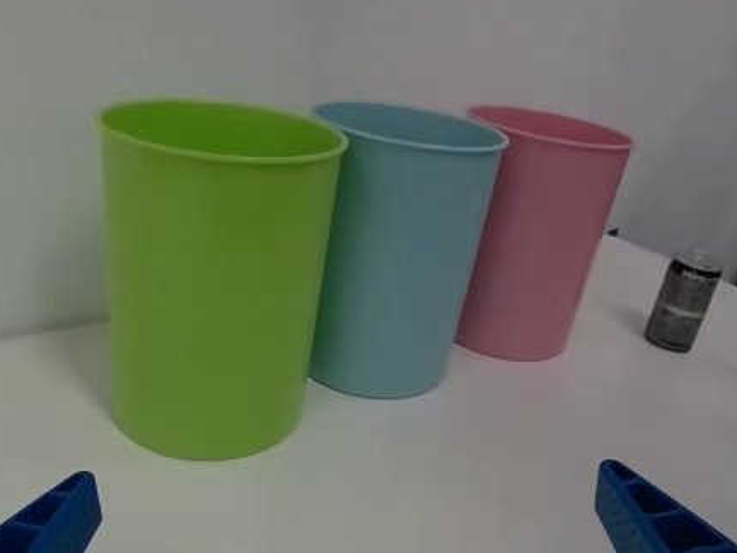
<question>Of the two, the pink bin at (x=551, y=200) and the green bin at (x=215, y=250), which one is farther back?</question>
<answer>the pink bin</answer>
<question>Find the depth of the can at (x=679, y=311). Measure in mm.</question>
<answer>686 mm</answer>
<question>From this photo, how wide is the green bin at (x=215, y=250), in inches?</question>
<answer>5.3 in</answer>
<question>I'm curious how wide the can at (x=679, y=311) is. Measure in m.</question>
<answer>0.050 m</answer>
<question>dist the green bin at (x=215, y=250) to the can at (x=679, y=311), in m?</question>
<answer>0.512 m</answer>
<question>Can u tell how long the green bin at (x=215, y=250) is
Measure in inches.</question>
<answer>10.0 in</answer>
